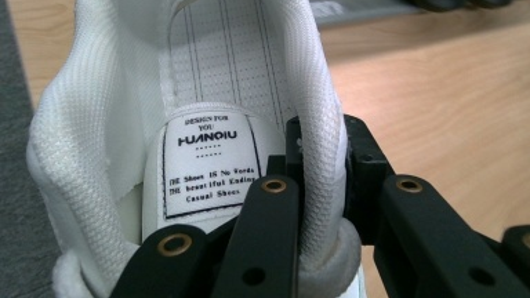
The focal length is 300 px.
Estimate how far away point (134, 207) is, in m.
0.12
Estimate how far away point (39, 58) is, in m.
0.19
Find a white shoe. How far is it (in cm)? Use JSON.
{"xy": [193, 69], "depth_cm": 16.2}
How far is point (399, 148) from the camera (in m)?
0.26
